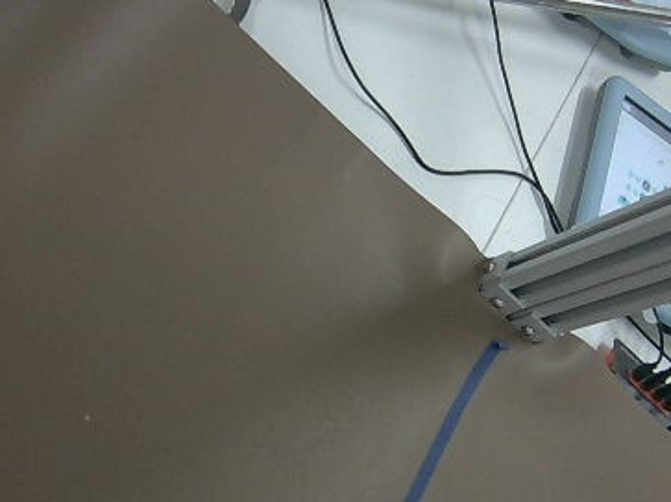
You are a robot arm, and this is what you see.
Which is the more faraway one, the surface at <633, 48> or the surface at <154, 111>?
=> Between the surface at <154, 111> and the surface at <633, 48>, the one that lies farther from the camera is the surface at <633, 48>.
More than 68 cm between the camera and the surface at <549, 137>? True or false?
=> True
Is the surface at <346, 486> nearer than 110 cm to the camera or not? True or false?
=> True
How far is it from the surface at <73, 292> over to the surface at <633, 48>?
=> Straight-line distance, the surface at <73, 292> to the surface at <633, 48>: 69.0 cm.
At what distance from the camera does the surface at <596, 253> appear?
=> The distance from the camera to the surface at <596, 253> comes out to 53.5 cm.
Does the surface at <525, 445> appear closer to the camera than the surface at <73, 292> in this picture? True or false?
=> False
